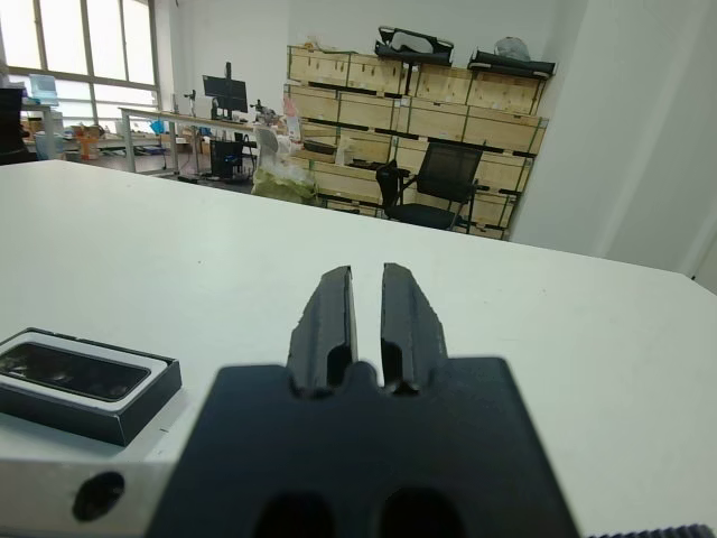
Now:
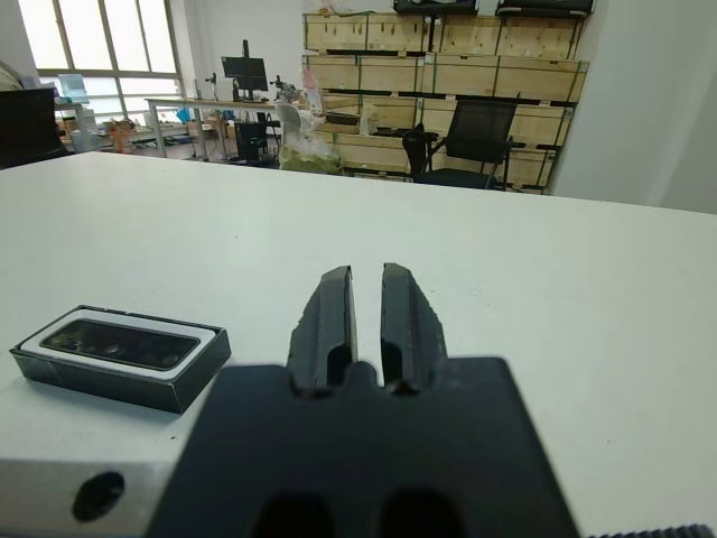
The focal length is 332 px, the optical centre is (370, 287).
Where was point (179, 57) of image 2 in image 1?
[159, 70]
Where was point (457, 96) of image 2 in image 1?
[429, 139]
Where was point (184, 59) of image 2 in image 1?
[164, 73]
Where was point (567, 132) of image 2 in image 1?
[527, 180]
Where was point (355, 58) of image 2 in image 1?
[336, 93]
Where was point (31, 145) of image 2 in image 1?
out of view
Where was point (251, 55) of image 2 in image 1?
[233, 77]
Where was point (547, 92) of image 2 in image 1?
[510, 142]
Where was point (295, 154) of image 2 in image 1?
[269, 176]
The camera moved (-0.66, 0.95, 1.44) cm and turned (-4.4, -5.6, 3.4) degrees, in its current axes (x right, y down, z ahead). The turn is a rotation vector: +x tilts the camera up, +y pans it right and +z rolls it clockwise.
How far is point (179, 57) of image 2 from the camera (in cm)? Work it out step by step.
Match in image 1: (159, 70)
Lens distortion: small
With the camera's turn undone = (159, 70) rotated by (4.4, 5.6, -3.4) degrees = (180, 58)
Parallax in x = 180 − 179 = 1 px, too small to triangulate
Estimated depth ≈ 409.9 cm
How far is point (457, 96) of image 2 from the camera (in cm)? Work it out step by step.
Match in image 1: (429, 139)
Lens distortion: small
With the camera's turn undone = (429, 139) rotated by (4.4, 5.6, -3.4) degrees = (456, 99)
Parallax in y = 99 − 96 = 3 px, too small to triangulate
Estimated depth ≈ 265.6 cm
